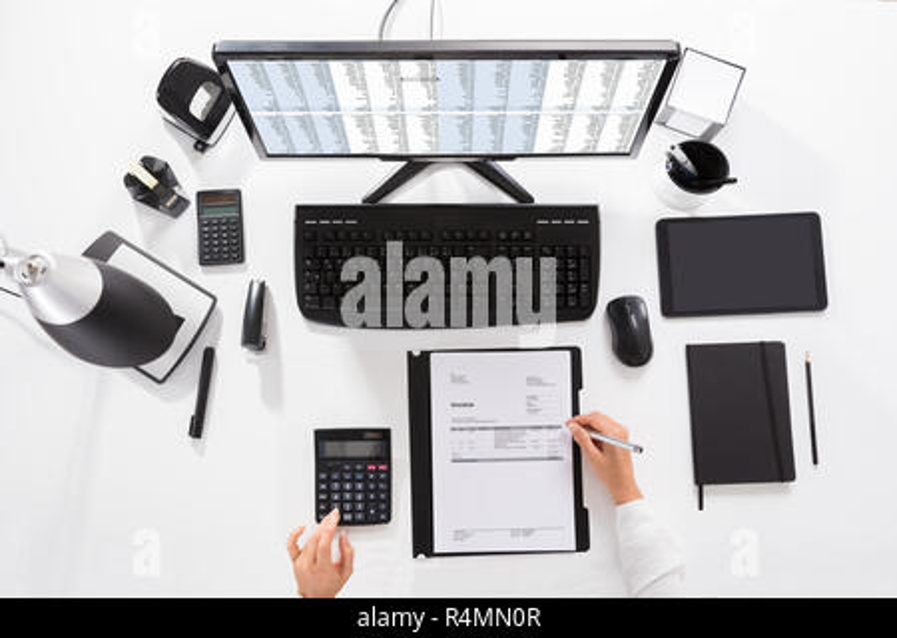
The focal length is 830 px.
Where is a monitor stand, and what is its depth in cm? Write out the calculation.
Pixel: (471, 164)
Edges: (361, 200), (515, 180)
Span in pixels = sqrt((515 - 361)^2 + (200 - 180)^2) = 155 px
True span ≈ 22.9 cm
Depth = focal length * true span / span in pixels = 830 * 22.9 / 155 = 122.6 cm
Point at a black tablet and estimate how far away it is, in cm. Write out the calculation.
Pixel: (740, 266)
Edges: (658, 266), (824, 264)
Span in pixels = sqrt((824 - 658)^2 + (266 - 264)^2) = 166 px
True span ≈ 24.7 cm
Depth = focal length * true span / span in pixels = 830 * 24.7 / 166 = 123.5 cm
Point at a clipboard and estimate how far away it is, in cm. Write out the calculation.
Pixel: (427, 453)
Edges: (409, 425), (587, 509)
Span in pixels = sqrt((587 - 409)^2 + (509 - 425)^2) = 197 px
True span ≈ 28.8 cm
Depth = focal length * true span / span in pixels = 830 * 28.8 / 197 = 121.3 cm
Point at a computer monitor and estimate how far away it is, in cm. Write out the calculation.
Pixel: (445, 96)
Edges: (234, 96), (660, 96)
Span in pixels = 660 - 234 = 426 px
True span ≈ 54.1 cm
Depth = focal length * true span / span in pixels = 830 * 54.1 / 426 = 105.4 cm
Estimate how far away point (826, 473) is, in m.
1.225
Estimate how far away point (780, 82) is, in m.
1.288
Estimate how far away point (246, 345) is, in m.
1.211
